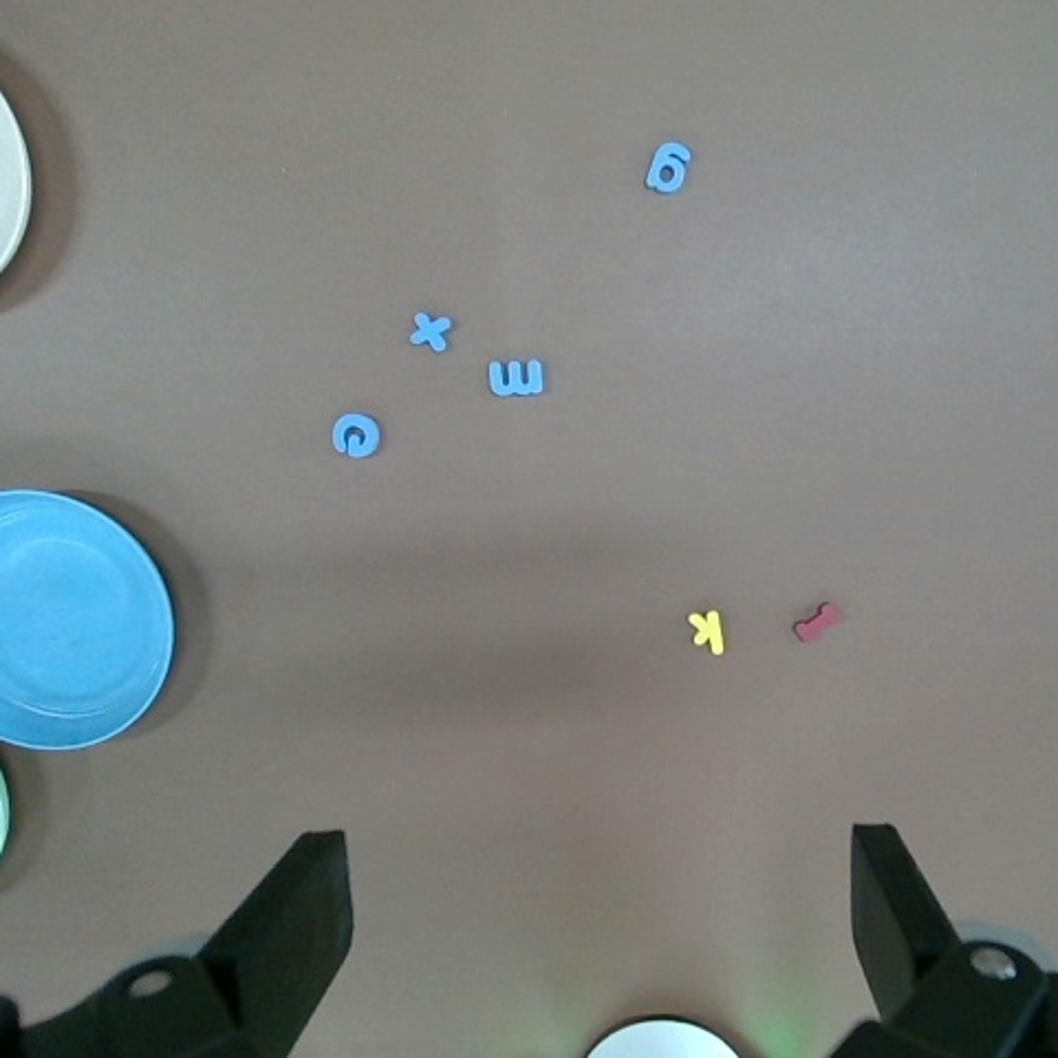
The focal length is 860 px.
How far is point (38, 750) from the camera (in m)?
0.675
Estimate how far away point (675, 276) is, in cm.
60.1
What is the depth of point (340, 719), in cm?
66.3
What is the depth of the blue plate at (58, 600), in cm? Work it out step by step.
True size: about 19.4 cm
Opposite edges: (60, 497), (60, 748)
Size in pixels = 748 - 497 = 251 px
Distance = focal length * true size / size in pixels = 860 * 19.4 / 251 = 66.5 cm
